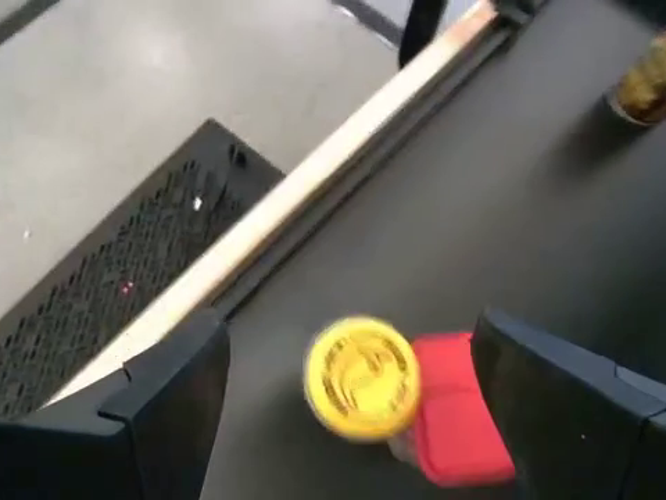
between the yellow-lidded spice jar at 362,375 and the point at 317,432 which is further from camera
The point at 317,432
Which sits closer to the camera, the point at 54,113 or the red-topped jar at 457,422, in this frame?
The red-topped jar at 457,422
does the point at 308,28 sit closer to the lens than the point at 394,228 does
Nope
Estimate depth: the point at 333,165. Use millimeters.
320mm
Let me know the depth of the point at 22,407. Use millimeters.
514mm
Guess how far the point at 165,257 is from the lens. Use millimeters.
582mm
